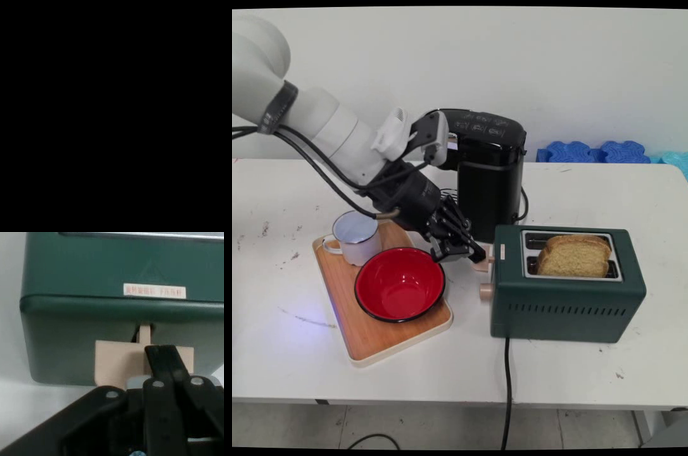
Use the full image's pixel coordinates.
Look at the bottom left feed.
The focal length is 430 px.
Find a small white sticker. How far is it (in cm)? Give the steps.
Position in the image: (154, 291)
Edge pixels: (123, 289), (185, 293)
Size in pixels = sqrt((185 - 123)^2 + (293 - 289)^2) = 62 px
Real size ≈ 3.0 cm
Distance from the camera = focal length * real size / size in pixels = 430 * 3.0 / 62 = 20.8 cm
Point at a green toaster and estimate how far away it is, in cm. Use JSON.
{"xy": [148, 263], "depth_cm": 21.3}
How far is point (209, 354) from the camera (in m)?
0.256
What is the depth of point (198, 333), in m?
0.224
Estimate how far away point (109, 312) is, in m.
0.206
